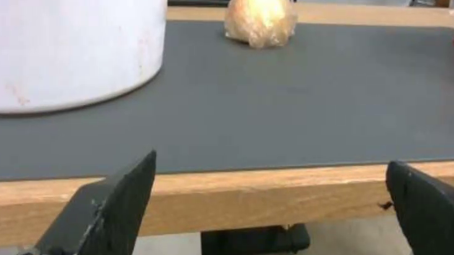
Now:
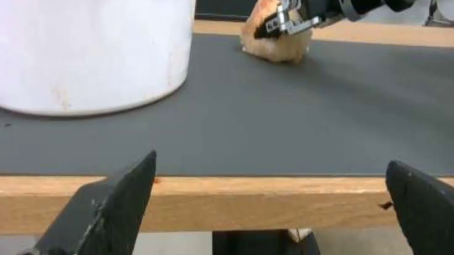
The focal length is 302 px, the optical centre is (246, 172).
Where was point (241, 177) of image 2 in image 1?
[217, 173]
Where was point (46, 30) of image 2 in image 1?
out of view
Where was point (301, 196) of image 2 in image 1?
[282, 190]
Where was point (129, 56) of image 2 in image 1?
[93, 44]
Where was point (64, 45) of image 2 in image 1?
[16, 34]
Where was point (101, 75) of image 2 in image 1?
[61, 66]
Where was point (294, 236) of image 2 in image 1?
[283, 224]
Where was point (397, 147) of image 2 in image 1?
[384, 132]
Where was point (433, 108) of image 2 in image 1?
[420, 88]
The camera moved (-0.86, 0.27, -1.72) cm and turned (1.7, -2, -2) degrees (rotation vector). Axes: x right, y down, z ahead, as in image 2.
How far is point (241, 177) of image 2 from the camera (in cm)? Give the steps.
In image 1: (217, 173)
Lens distortion: small
Corrected for the turn = (217, 173) rotated by (-1.7, 2, 2) degrees = (227, 181)
Disparity in x = 227 − 241 = -14 px
Pixels from centre = 227 − 246 = -19 px
Depth = (focal length × move right − pixels from centre × move ahead) ÷ disparity = (302 × (-0.86) − (-19) × (-1.72)) ÷ (-14) = (-259.72 − 32.68) ÷ (-14) = -292.4 ÷ (-14) = 20.9 cm
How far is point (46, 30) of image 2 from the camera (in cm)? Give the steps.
In image 1: out of view, so can't triangulate
Depth by eye ≈ 21.7 cm
